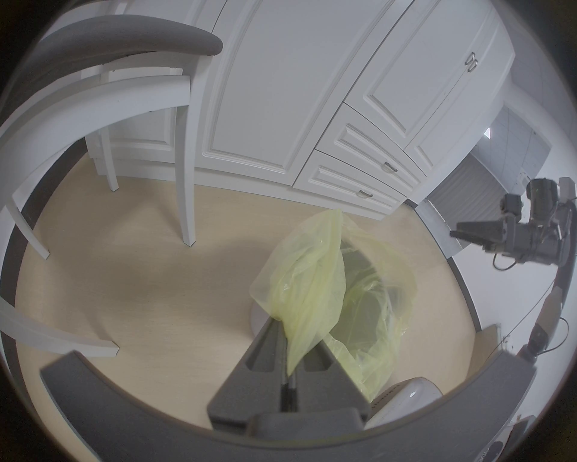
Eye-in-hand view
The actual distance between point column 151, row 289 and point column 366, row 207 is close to 103 cm.
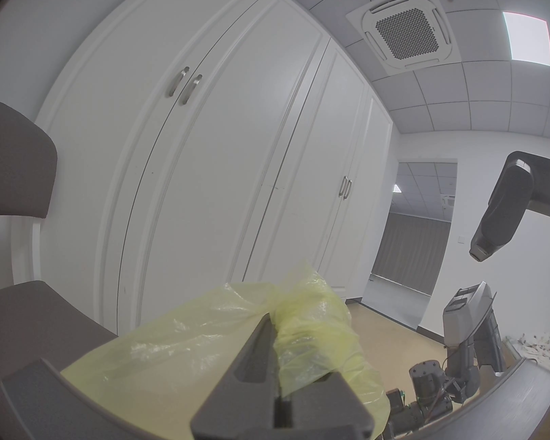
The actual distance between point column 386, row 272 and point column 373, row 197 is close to 494 cm.
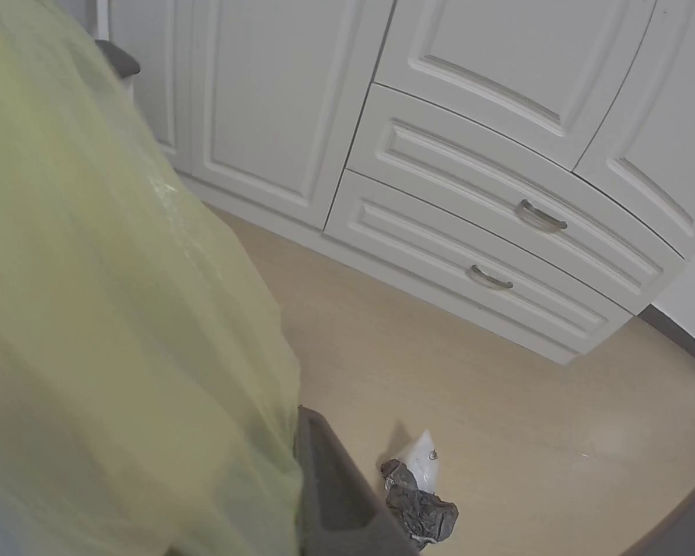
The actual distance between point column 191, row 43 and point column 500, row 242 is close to 78 cm.
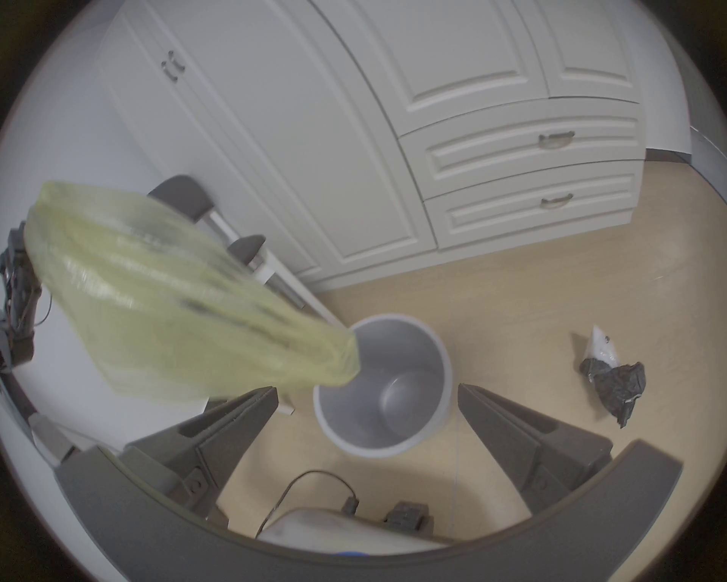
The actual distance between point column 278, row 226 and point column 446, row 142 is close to 58 cm.
